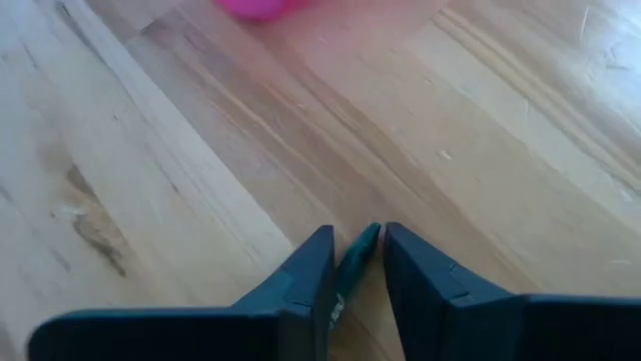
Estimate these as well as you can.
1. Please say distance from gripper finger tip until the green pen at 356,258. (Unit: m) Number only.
0.014
